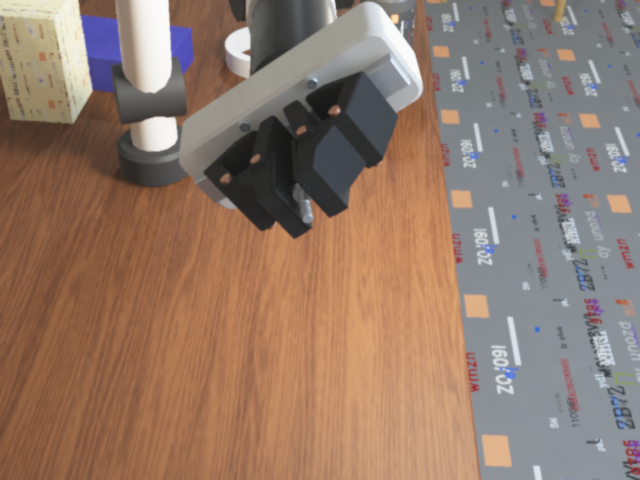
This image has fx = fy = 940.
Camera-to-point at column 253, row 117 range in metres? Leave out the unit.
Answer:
0.386
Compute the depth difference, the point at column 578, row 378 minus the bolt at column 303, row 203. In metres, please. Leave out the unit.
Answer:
1.452
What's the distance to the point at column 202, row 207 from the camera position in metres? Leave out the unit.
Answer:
0.915
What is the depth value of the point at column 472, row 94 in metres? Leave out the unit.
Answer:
2.636
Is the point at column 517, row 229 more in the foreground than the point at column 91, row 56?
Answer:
no
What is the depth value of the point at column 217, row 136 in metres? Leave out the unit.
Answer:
0.391
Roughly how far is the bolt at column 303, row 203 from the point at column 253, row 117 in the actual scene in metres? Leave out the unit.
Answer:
0.058
